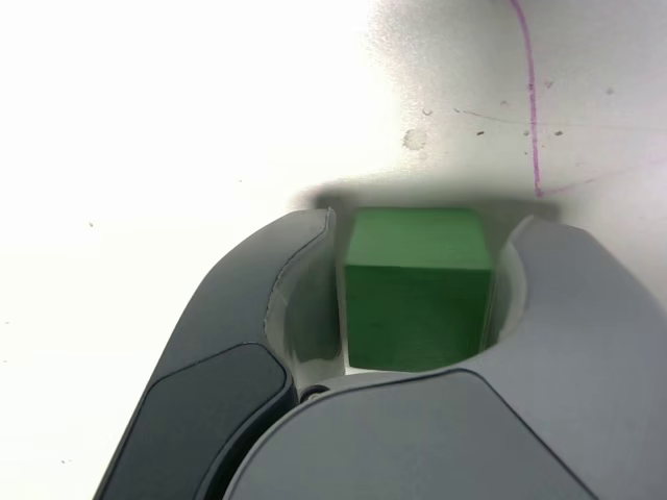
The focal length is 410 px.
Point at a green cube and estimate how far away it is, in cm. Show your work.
Pixel: (418, 263)
Edges: (346, 289), (490, 289)
Apparent size = 490 − 346 = 144 px
True size ≈ 3.8 cm
Depth = focal length × true size / apparent size = 410 × 3.8 / 144 = 10.8 cm
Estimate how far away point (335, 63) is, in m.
0.123
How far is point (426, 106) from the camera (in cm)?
12.5
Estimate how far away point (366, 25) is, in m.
0.116
